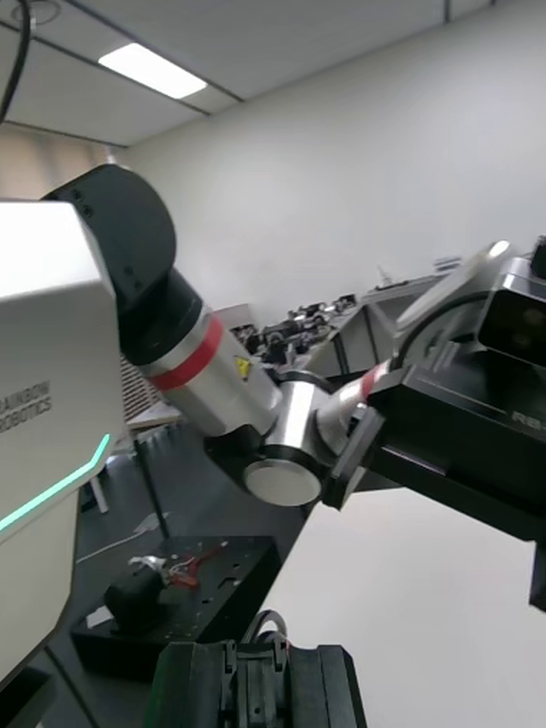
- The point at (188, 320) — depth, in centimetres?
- around 46.9 cm
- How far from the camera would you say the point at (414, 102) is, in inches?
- around 183.9 in
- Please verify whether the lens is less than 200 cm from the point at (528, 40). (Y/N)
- N
